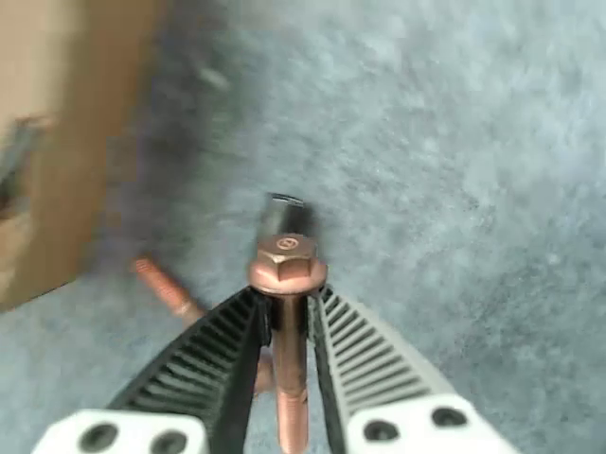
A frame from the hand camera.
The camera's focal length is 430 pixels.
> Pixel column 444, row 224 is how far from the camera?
0.162m
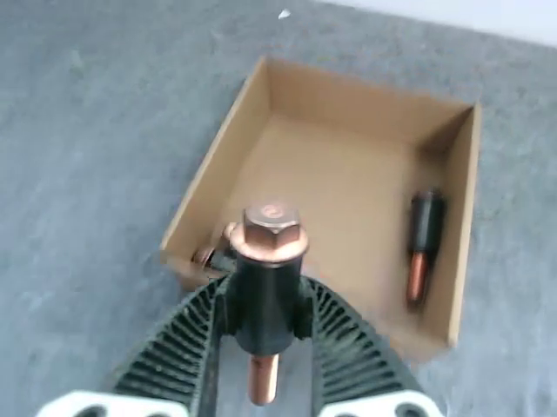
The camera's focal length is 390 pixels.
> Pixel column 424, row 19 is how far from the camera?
0.372m
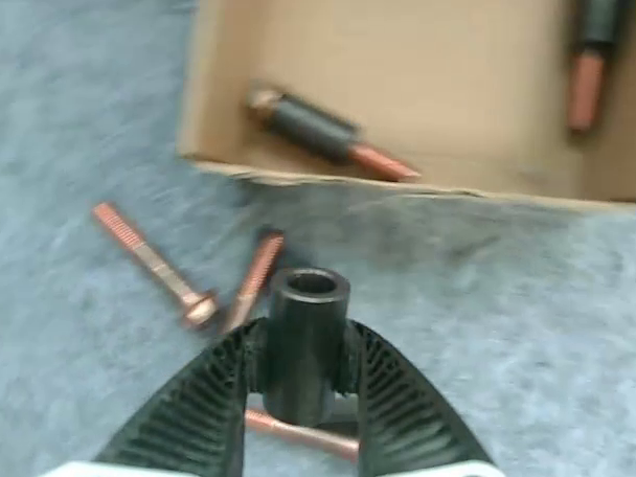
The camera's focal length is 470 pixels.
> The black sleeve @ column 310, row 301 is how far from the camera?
0.107m
